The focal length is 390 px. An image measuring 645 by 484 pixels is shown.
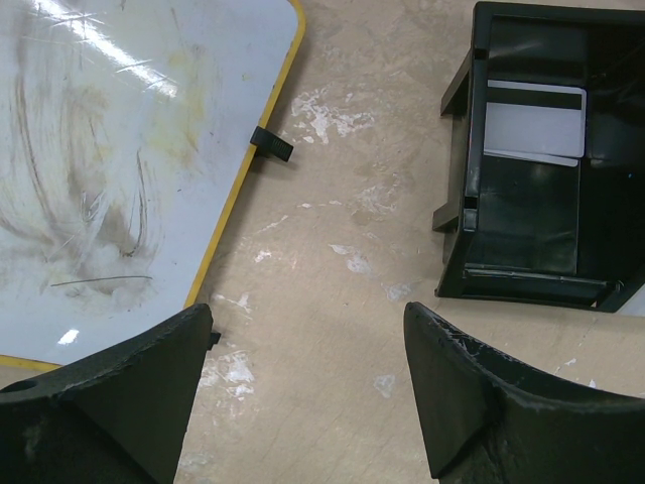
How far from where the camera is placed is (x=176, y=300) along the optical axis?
0.890 ft

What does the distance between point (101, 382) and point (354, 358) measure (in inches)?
9.31

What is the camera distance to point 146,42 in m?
0.244

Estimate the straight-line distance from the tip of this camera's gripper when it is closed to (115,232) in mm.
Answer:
164

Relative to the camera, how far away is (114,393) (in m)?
0.078

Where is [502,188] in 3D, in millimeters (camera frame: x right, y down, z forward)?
(133, -44, 297)

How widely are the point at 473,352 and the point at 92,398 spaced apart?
82mm

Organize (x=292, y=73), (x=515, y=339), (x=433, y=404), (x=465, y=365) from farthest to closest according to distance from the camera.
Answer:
(x=292, y=73), (x=515, y=339), (x=433, y=404), (x=465, y=365)

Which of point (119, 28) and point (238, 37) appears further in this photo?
point (238, 37)

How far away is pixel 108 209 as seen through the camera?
24.4cm

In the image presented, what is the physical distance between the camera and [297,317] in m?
0.299

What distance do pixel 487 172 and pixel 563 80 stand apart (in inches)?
3.62

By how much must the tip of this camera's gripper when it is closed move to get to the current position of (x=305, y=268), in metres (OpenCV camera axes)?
(-0.008, -0.007, 0.154)

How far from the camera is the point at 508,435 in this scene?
0.218 feet

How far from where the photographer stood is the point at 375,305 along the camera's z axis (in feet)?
0.976

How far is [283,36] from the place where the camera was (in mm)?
288

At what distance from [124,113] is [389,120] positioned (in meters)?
0.189

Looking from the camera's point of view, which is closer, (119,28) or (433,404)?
(433,404)

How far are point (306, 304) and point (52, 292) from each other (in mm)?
165

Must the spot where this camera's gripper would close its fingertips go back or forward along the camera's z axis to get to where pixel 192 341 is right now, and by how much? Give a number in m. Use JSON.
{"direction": "back", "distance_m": 0.023}

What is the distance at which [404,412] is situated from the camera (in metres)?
0.290

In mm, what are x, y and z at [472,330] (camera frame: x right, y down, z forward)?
(108, 63, 293)

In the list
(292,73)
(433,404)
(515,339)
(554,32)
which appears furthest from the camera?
(292,73)

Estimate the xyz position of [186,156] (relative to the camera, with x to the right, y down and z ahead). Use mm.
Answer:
(-95, -60, 264)

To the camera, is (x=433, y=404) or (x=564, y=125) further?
(x=564, y=125)

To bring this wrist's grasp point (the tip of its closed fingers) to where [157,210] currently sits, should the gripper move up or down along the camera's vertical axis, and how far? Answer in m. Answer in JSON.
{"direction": "up", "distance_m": 0.048}
